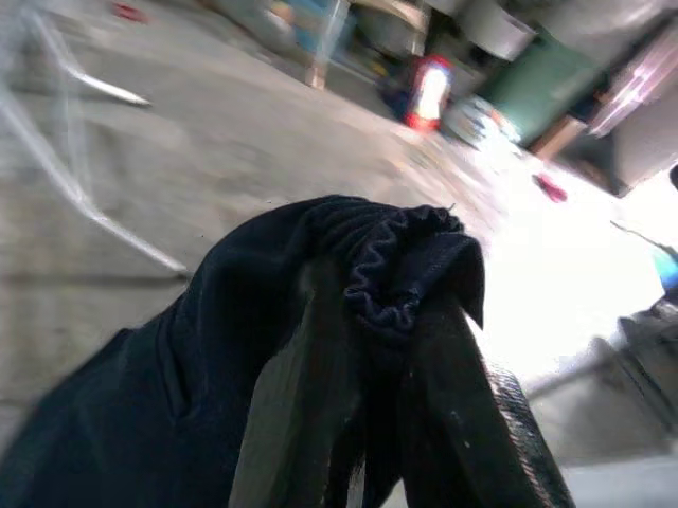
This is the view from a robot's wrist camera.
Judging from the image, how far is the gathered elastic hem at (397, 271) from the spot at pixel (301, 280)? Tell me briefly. Around 1.8 centimeters, point to point.
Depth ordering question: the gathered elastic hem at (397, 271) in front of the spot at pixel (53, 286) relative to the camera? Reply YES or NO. YES.
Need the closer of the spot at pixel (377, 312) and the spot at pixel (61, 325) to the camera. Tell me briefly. The spot at pixel (377, 312) is in front.
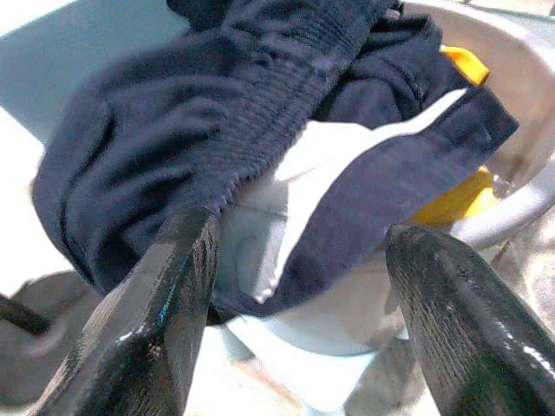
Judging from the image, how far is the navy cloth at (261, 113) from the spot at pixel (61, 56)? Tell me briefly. Around 23.9 centimeters, point to point.
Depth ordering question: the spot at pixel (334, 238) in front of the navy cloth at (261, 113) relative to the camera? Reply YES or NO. YES.
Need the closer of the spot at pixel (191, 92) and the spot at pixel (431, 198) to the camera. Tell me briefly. The spot at pixel (431, 198) is in front.
